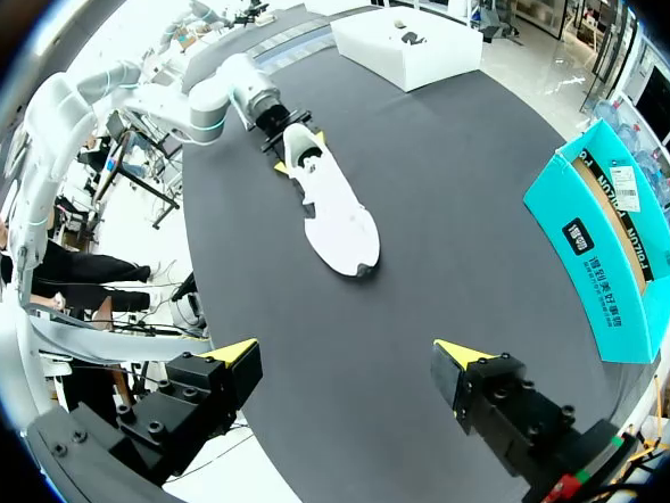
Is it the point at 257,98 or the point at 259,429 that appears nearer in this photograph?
the point at 259,429

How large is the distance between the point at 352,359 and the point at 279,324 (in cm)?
14.3

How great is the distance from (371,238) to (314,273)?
0.119 m

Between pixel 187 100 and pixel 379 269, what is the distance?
2.039 feet

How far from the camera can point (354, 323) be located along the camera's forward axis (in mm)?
373

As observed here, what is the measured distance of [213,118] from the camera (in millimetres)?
456

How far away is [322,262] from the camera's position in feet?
1.379

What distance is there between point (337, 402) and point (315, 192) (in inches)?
14.03

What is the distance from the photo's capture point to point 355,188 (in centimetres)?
44.7

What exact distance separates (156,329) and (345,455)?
1.125m

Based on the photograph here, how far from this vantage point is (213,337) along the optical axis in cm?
43.7

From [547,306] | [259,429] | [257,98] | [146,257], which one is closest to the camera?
[547,306]

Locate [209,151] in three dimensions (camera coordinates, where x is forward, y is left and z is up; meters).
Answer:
(0.634, 0.398, 0.314)

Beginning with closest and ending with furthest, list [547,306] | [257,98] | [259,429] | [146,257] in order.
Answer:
[547,306], [259,429], [257,98], [146,257]

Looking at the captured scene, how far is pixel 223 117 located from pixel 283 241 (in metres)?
0.365

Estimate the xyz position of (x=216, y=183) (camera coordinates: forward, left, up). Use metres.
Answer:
(0.569, 0.319, 0.182)

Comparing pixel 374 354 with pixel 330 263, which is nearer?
pixel 374 354

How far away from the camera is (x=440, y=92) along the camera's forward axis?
1.562 feet

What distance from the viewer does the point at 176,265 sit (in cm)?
156.5

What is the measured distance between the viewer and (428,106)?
18.49 inches

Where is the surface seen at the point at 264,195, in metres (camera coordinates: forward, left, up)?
(0.505, 0.157, 0.125)

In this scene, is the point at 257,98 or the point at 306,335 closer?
the point at 306,335

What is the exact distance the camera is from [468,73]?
0.481 m
